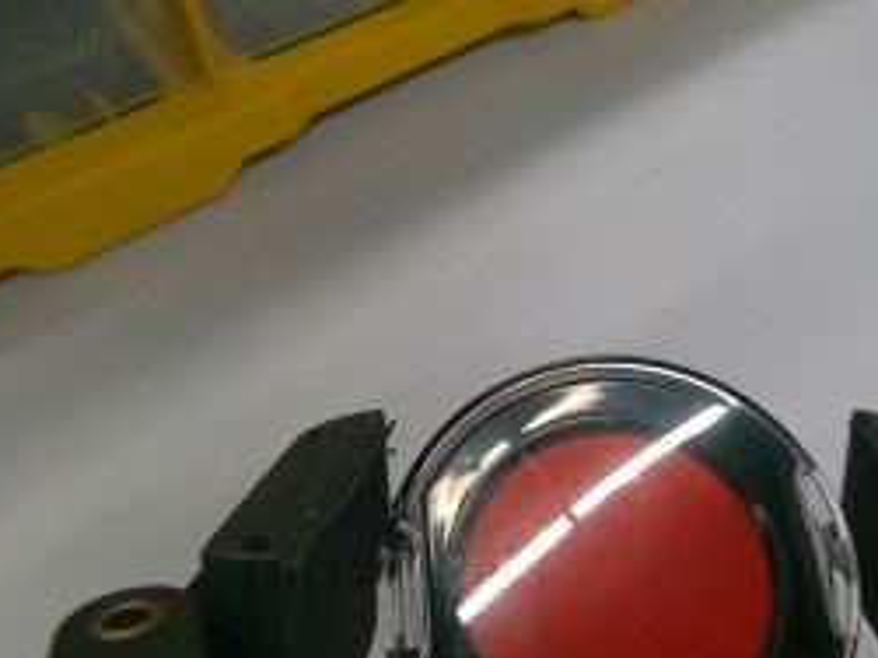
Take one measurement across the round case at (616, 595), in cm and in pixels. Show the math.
Physical size ≈ 5.0 cm
Opposite edges: (393, 595), (855, 595)
Size in pixels = 855 − 393 = 462 px
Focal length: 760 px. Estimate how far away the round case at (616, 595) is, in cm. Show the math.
Depth = focal length × physical size / size in pixels = 760 × 5.0 / 462 = 8.2 cm
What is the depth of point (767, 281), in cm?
21.4
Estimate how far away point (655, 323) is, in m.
0.204
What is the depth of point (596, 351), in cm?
19.9
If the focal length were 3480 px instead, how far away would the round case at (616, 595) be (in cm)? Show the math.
Depth = focal length × physical size / size in pixels = 3480 × 5.0 / 462 = 37.7 cm
